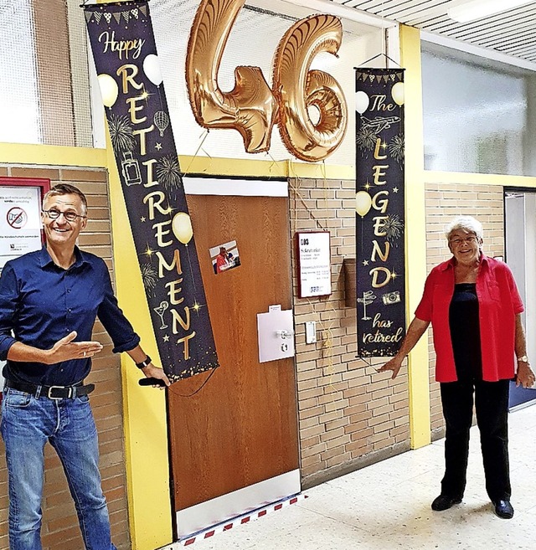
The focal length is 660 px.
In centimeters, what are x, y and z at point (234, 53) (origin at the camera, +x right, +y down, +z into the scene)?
(-22, -144, 427)

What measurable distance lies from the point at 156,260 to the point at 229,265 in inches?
41.6

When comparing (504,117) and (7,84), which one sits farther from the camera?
(504,117)

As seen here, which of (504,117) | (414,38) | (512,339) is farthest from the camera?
(504,117)

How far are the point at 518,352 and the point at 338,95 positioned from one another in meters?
2.02

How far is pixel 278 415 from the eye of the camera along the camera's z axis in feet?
14.6

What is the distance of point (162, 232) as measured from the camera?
3135 millimetres

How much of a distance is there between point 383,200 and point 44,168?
82.0 inches

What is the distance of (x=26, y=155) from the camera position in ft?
10.6

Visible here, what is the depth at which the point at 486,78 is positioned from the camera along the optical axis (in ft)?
20.1

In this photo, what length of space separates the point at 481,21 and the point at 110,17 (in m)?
3.42

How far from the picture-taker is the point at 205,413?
4.05m

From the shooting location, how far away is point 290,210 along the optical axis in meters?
4.46

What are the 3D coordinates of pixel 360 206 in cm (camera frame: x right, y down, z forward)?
(60, -45, 429)

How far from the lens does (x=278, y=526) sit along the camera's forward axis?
4.01 m

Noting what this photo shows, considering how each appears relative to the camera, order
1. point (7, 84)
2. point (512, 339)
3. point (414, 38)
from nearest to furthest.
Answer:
point (7, 84) → point (512, 339) → point (414, 38)

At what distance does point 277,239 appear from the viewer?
4402 millimetres

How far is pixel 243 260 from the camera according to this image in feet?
13.9

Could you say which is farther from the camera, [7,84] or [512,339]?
[512,339]

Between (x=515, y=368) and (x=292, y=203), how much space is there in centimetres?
177

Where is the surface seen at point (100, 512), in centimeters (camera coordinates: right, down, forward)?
(-80, 114, 316)

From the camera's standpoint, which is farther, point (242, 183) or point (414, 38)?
point (414, 38)

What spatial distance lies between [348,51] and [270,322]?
7.17 feet
